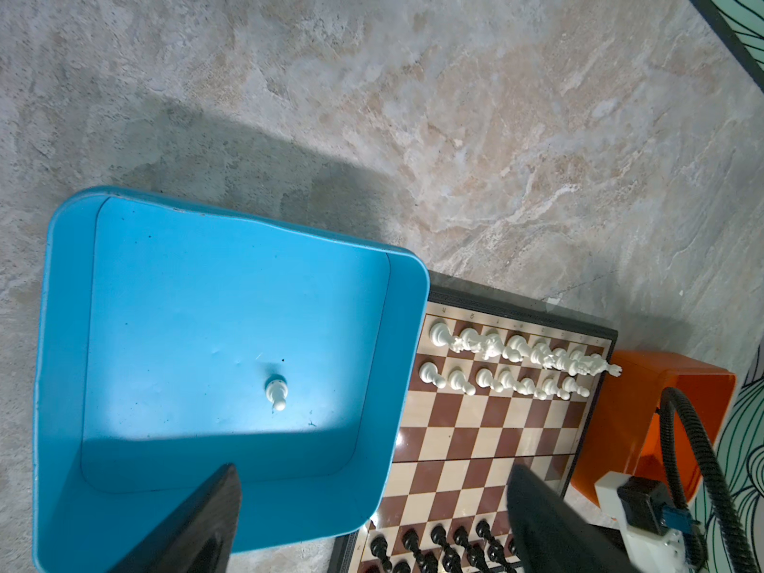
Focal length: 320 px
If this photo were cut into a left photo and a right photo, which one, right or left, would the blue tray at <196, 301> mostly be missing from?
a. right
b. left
a. right
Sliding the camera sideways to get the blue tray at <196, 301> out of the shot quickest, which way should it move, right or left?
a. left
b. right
b. right
